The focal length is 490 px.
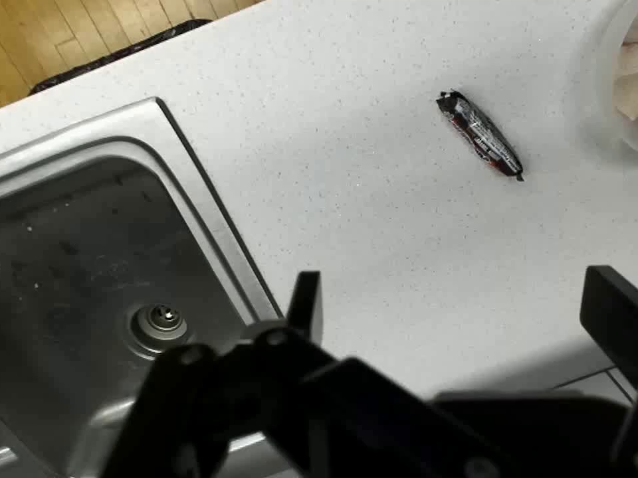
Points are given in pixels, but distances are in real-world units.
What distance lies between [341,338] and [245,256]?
6.75 inches

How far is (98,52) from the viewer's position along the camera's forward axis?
4.755 feet

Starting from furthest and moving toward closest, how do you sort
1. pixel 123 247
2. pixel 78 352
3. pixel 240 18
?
pixel 78 352 → pixel 123 247 → pixel 240 18

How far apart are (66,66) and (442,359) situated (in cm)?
136.7

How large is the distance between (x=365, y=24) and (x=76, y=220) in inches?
15.50

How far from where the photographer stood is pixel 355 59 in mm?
502

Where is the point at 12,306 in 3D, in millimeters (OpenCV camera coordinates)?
(-386, 85, 652)

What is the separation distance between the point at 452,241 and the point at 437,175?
0.09 m

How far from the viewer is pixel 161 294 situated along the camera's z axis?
679mm

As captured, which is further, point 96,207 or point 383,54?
point 96,207

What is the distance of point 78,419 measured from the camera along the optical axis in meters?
0.80

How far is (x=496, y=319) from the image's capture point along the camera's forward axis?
2.114 feet

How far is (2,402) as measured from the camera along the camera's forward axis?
702mm

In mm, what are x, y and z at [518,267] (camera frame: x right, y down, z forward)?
(258, 37, 611)

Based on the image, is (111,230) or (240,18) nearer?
(240,18)

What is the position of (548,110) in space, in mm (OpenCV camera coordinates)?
(257, -144, 526)

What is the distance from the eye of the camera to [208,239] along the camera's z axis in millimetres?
582

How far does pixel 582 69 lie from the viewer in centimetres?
50.9

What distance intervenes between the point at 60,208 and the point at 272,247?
0.794 feet

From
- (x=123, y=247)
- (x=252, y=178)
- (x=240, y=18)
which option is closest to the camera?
(x=240, y=18)

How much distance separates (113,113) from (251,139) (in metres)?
0.14

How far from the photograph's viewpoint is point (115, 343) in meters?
0.74

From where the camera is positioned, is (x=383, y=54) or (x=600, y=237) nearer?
(x=383, y=54)
